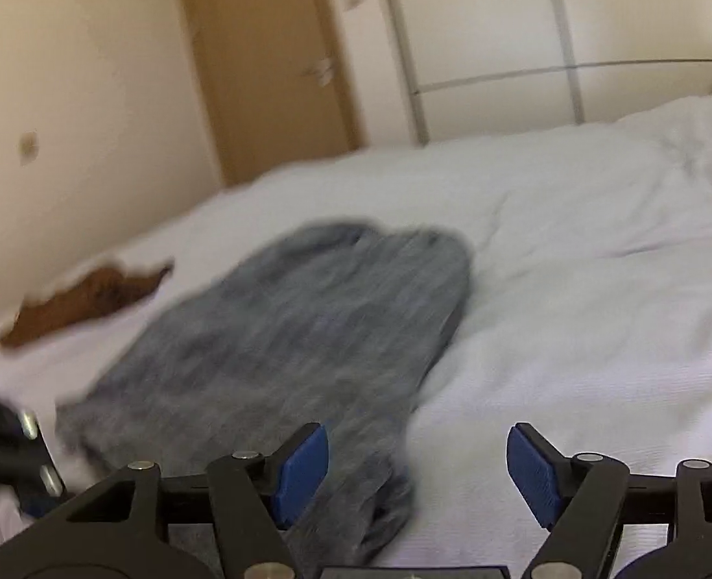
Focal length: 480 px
Compare pixel x=203, y=505 with pixel x=436, y=483: which one is closer to the camera? -> pixel x=203, y=505
Compare pixel x=112, y=242 with pixel x=649, y=485: which one is closer to the camera? -> pixel x=649, y=485
Compare pixel x=331, y=276 with pixel x=32, y=123: which one is closer to the camera? -> pixel x=331, y=276
Looking at this photo, what's the depth of pixel x=83, y=125? -> 1.896 metres
